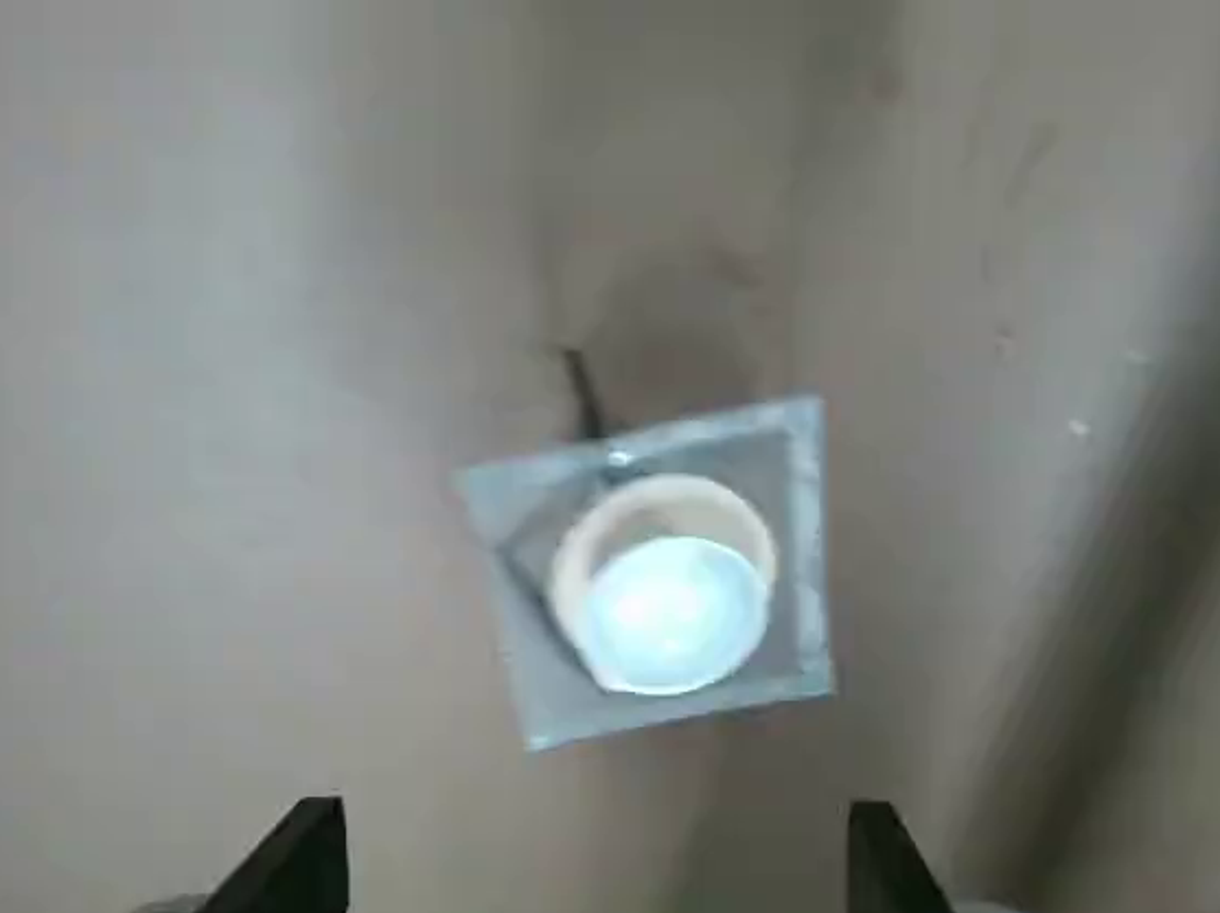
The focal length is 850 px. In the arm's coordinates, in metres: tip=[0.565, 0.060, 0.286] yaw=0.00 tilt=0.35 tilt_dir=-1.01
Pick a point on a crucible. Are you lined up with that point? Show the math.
Crucible: pixel (662, 587)
Going straight down, the gripper lands at: (544, 498)
Offset right in the image ~ 0.040 m
Offset up in the image ~ -0.033 m
Image right, in the arm's axes = (cos(yaw), sin(yaw)) = (cos(0.00), sin(0.00)) = (1.000, 0.000)
Image up, in the arm's axes = (-sin(yaw), cos(yaw)) = (0.000, 1.000)
Move = offset right * image right + offset up * image up = 0.040 * (1.000, 0.000) + (-0.033) * (0.000, 1.000) = (0.040, -0.033) m
Target = tip + move = (0.565, 0.060) + (0.040, -0.033) = (0.605, 0.027) m
Length of the move = sqrt(0.040**2 + (-0.033)**2) = 0.052 m
Lined up (within 0.02 m)? 0.052 >= 0.02, so no
